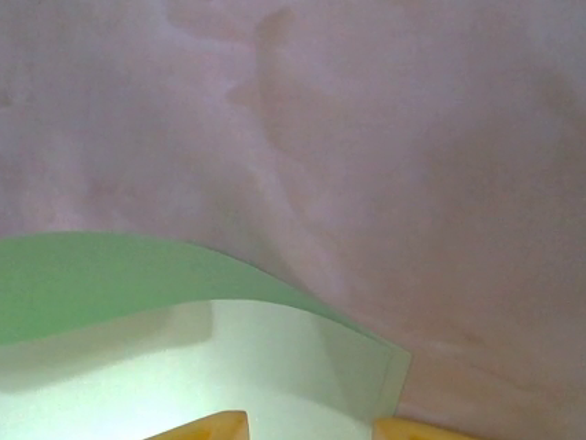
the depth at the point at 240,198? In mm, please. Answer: approx. 102mm
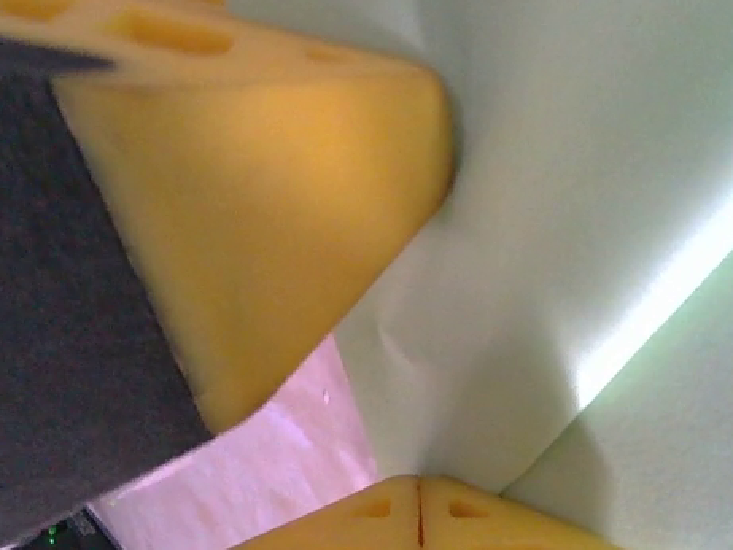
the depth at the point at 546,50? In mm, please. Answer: approx. 61mm
